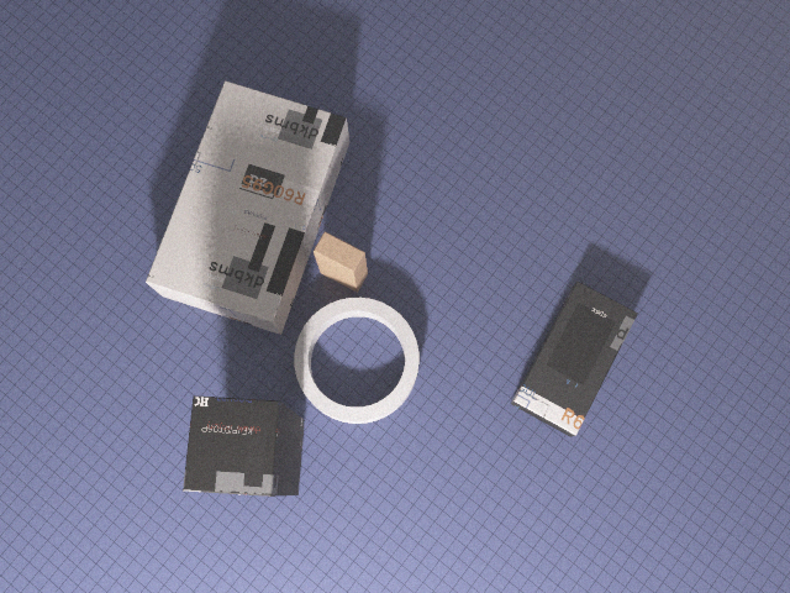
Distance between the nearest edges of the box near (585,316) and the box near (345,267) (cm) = 15.1 cm
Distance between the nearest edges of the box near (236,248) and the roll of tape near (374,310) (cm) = 1.8 cm
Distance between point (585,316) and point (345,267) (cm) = 19.5 cm
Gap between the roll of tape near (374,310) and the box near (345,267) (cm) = 0.9 cm
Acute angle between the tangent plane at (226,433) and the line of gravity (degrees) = 90°
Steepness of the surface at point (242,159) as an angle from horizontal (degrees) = 0°
